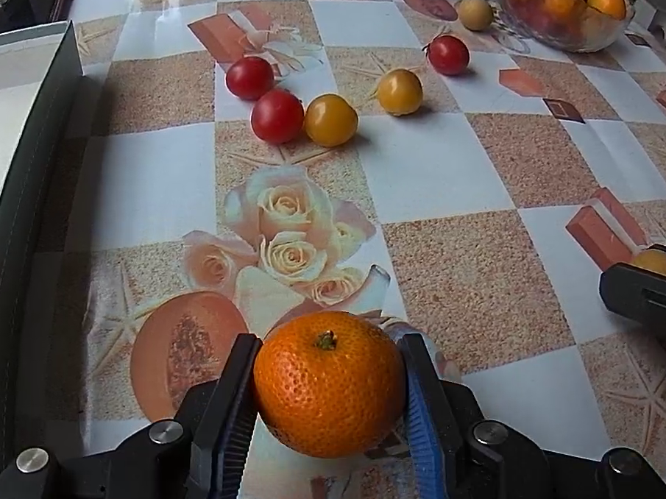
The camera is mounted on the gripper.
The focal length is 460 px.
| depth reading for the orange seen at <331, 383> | 9.1 cm |
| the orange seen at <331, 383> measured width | 3.4 cm |
